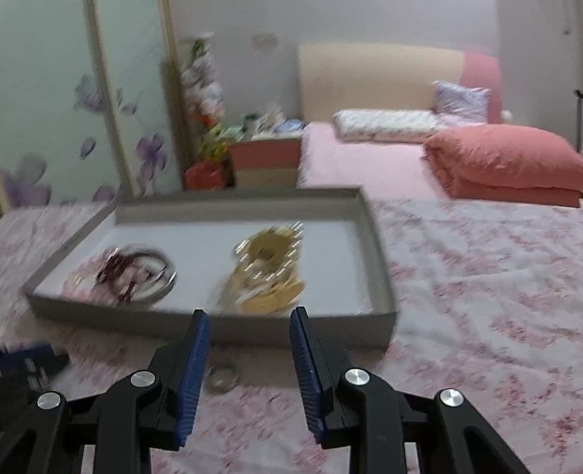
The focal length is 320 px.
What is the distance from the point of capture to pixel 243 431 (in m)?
0.159

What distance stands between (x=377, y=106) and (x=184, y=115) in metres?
1.369

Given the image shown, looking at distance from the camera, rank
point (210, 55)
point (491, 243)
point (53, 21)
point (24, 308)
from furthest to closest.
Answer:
1. point (210, 55)
2. point (53, 21)
3. point (491, 243)
4. point (24, 308)

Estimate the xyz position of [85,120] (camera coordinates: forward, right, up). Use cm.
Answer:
(117.9, -93.2, 55.0)

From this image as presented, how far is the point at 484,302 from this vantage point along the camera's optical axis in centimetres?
23.4

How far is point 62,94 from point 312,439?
147.7cm

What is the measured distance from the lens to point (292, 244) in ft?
0.861

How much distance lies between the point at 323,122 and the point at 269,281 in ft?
6.586

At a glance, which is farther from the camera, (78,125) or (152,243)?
(78,125)

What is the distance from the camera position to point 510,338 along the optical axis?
0.196m

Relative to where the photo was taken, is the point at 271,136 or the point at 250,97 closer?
the point at 271,136

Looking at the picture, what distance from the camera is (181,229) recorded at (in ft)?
1.214

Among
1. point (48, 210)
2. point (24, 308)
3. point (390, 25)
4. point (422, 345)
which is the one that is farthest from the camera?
point (390, 25)

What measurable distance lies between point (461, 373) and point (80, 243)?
15.72 inches

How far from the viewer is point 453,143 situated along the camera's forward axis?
107.9cm

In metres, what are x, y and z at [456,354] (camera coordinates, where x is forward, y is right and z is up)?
(0.194, 0.120, -0.082)

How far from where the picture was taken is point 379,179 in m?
1.276

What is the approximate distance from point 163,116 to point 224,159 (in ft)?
1.701

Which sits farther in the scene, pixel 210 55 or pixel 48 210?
pixel 210 55

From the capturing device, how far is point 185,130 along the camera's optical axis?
2178 millimetres

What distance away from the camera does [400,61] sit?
71.14 inches

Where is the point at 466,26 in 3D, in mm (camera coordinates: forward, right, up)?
(1649, 1309, 1467)

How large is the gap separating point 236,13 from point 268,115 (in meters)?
0.788
